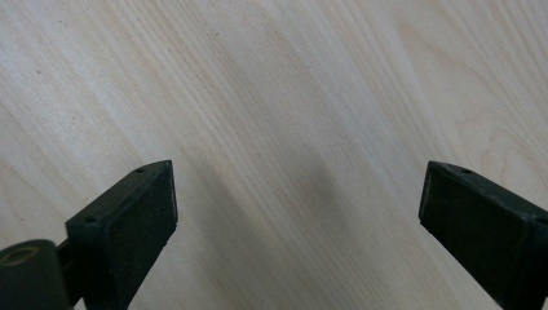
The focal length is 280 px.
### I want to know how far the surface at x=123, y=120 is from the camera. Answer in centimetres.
11.3

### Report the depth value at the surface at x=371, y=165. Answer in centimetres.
13.2

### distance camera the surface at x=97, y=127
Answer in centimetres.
11.2

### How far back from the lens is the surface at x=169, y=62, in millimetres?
117

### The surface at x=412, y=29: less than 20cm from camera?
Yes

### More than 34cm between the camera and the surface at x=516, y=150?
No

